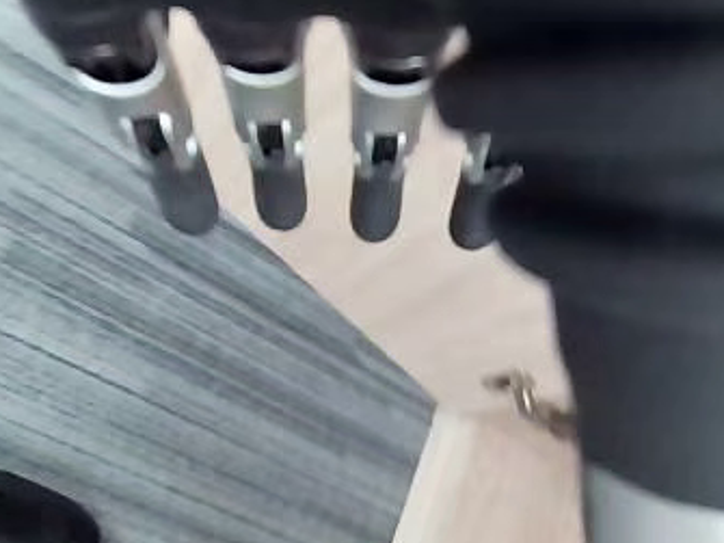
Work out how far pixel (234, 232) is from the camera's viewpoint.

The depth is 75 cm.

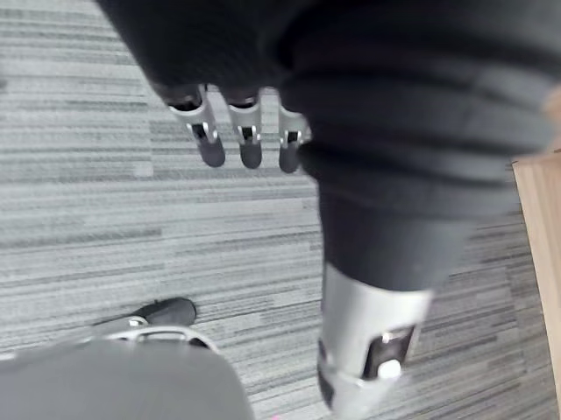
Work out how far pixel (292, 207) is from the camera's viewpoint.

The depth is 64 cm.

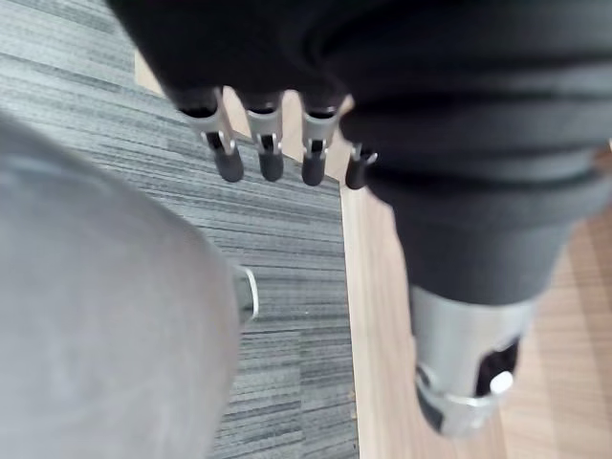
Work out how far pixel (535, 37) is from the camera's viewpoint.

The depth is 3 cm.

